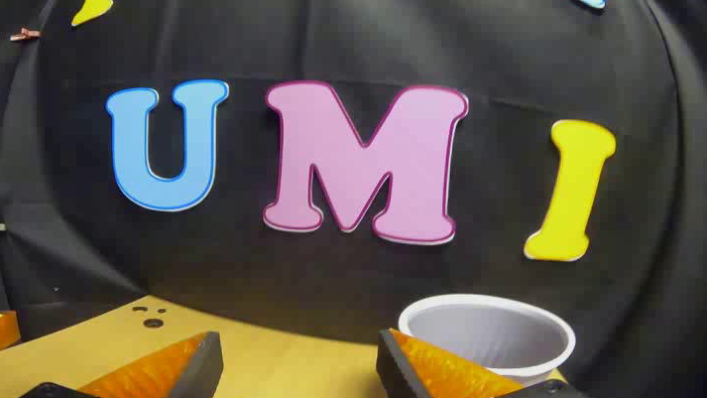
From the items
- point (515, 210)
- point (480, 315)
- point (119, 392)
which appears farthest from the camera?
point (515, 210)

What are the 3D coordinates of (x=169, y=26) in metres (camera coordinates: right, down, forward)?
(-0.418, -0.476, 0.556)

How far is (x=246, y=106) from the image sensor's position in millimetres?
599

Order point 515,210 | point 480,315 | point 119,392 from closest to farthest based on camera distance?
point 119,392, point 480,315, point 515,210

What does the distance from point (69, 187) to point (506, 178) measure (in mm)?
1151

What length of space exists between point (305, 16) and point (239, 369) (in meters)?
0.818

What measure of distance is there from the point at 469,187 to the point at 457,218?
0.245 feet

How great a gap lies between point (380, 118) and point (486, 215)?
0.992ft

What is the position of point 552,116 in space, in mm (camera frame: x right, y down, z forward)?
(420, -186, 544)

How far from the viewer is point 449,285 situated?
0.649 m

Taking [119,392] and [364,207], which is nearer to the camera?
[119,392]

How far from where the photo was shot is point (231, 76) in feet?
1.919

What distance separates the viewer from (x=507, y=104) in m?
0.550

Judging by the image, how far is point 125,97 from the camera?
1.941 feet

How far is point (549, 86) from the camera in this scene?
53.0 centimetres

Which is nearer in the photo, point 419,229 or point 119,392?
point 119,392

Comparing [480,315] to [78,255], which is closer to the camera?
[480,315]

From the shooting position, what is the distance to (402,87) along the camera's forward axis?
56.4 cm

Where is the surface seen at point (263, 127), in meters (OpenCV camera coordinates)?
(-0.179, -0.165, 0.607)

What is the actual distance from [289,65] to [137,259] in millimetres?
692

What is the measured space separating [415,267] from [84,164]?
91.8 cm

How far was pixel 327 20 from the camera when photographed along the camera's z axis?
0.541 meters

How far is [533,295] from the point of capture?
637mm
